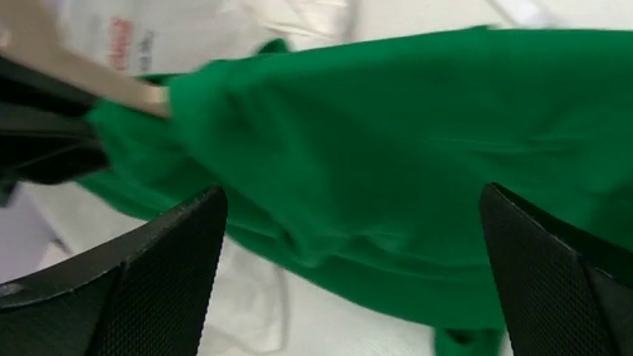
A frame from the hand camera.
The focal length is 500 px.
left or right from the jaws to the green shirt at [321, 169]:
left
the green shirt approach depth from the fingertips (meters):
0.025
